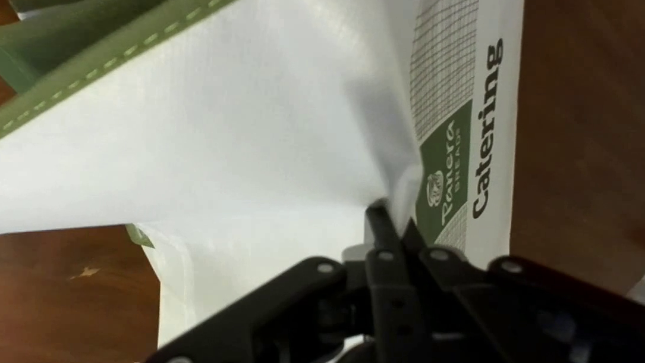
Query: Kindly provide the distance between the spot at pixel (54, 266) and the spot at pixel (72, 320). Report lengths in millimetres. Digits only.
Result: 56
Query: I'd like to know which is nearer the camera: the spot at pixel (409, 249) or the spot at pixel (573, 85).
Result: spot at pixel (409, 249)
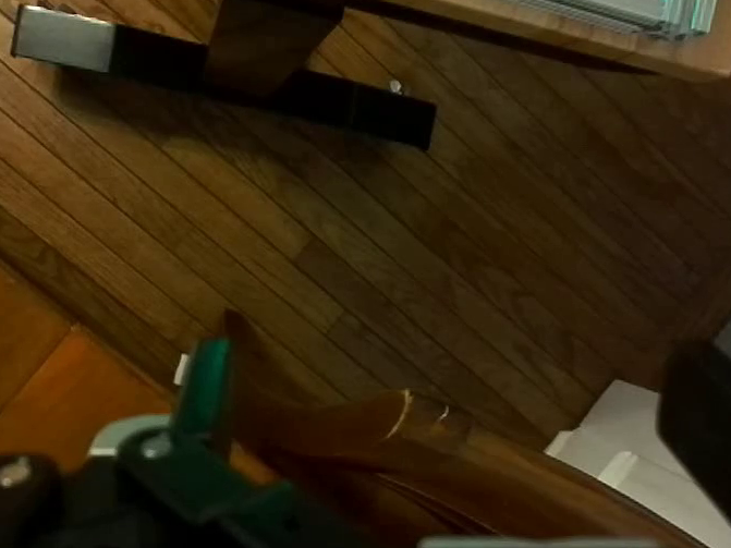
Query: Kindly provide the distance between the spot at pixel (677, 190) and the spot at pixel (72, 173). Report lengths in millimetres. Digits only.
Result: 1083
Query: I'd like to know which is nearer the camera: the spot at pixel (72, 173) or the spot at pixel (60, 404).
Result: spot at pixel (60, 404)
